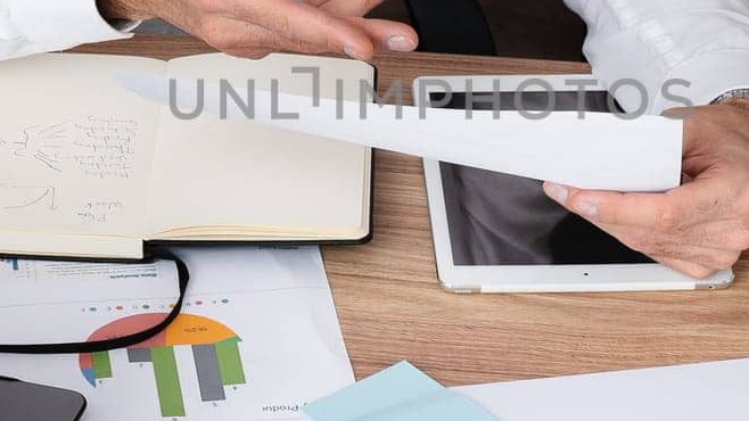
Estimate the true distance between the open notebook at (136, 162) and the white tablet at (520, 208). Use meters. Estimated: 0.23 metres.
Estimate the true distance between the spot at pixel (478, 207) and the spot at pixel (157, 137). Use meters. Estimated: 0.20 metres.
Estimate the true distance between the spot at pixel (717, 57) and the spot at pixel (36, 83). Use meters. Estimated: 0.43 metres.
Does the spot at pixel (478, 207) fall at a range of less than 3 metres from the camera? Yep.
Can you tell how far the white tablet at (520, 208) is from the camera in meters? About 1.59 metres from the camera.
